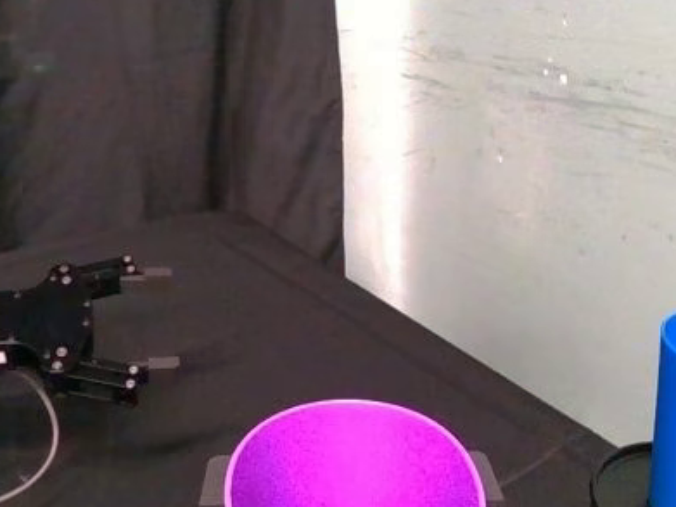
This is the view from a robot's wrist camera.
Operator: is the spot at <479, 440> nearer to camera compared to the spot at <189, 134>
True or false?
Robot: True.
Operator: Distance of the spot at <436, 314> from the lens in mm? Roughly is fine.
Robot: I'd say 1099 millimetres.
Operator: Give the 3D distance separating the spot at <54, 260> and the spot at <479, 440>. [mm] Roughly is fine.
Robot: Best guess: 534 millimetres.
